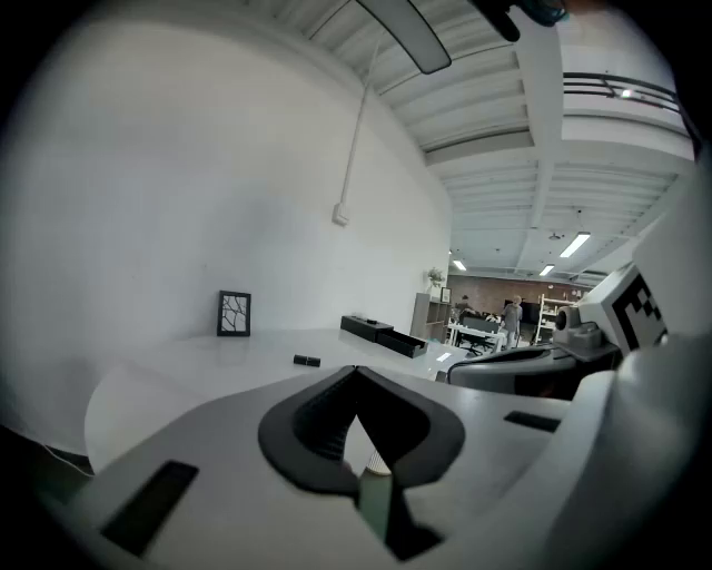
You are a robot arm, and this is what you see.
[request] What distance separates the spot at pixel column 398, row 283 from the camera? (Unit: meters) Return JSON.
[reply] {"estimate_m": 1.264}
[request] Camera-wise, the spot at pixel column 491, row 189 or the spot at pixel column 313, row 245, which is closer? Return JSON.
[reply] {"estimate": "spot at pixel column 313, row 245"}
[request] How much distance lies between the spot at pixel column 385, row 241 and the spot at pixel column 491, row 189, point to point? (Unit: meters) Return JSON.
[reply] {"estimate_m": 2.071}
[request] Identify whichever of the spot at pixel column 383, row 265 and the spot at pixel column 284, row 287 lies farther from the camera. Return JSON.
[reply] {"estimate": "spot at pixel column 383, row 265"}
